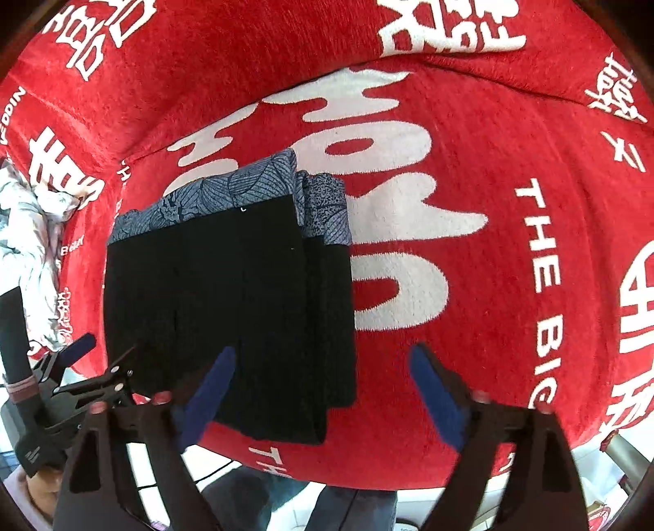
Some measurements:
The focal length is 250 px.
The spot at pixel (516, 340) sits 16 centimetres from the camera.
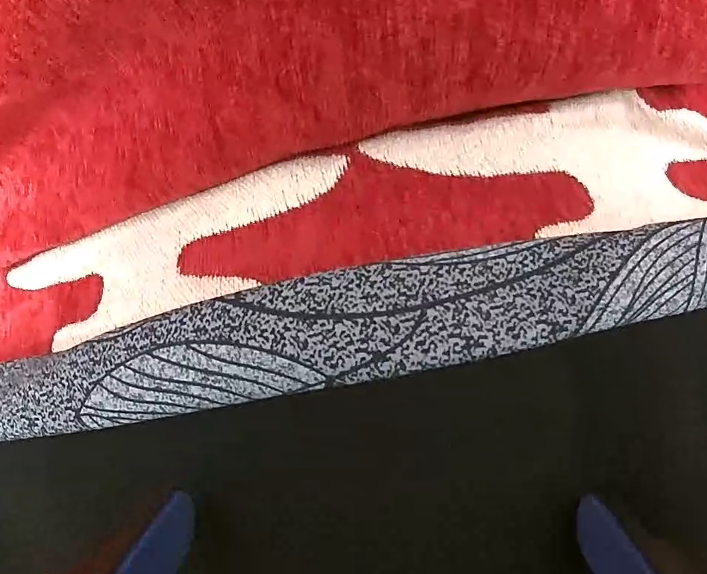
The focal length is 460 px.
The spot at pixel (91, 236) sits 28 centimetres from the camera.
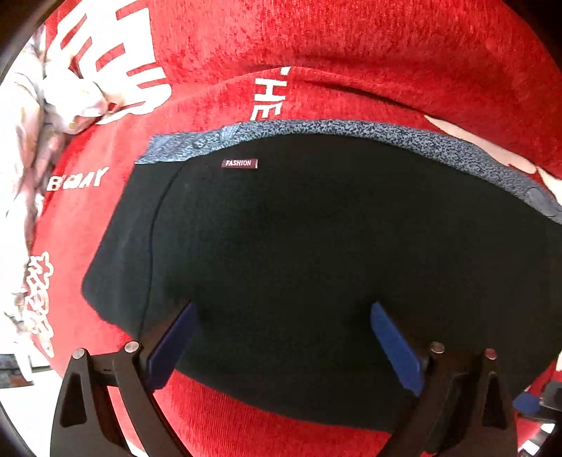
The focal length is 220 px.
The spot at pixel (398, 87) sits 13 centimetres from the camera.
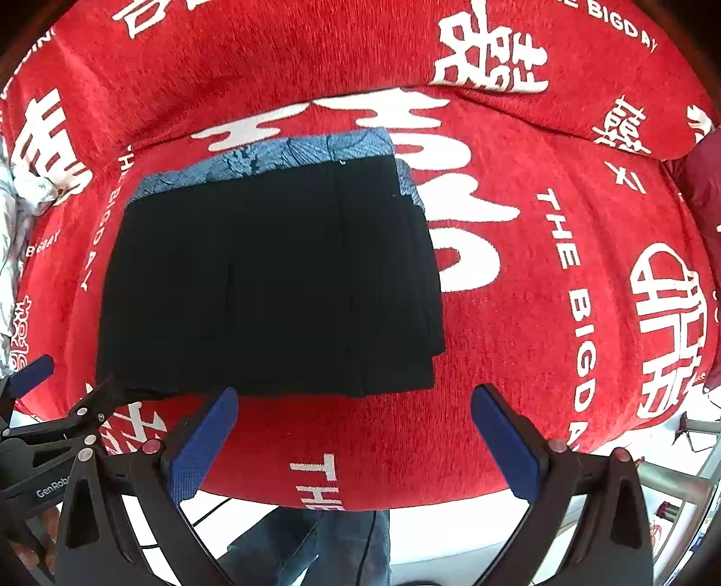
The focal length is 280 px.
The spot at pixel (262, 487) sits 22 centimetres from the camera.
